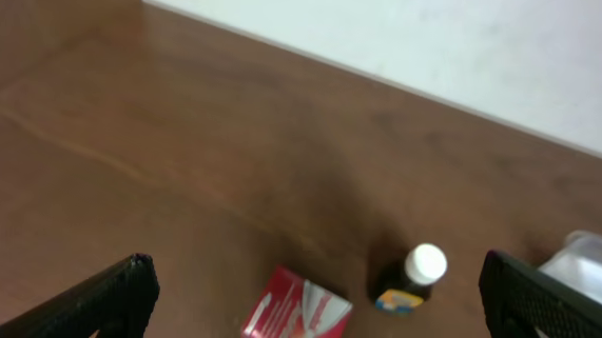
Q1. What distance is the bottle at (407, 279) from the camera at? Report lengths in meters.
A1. Around 0.304 m.

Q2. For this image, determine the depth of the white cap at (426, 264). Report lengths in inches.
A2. Around 11.4 in.

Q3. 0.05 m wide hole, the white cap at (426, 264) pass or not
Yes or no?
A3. Yes.

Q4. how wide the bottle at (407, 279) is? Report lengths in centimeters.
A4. Around 4.4 cm.

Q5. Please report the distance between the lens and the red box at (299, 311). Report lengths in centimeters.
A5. Around 32.6 cm.

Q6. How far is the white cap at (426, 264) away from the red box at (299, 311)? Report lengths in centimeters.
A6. Around 12.8 cm.

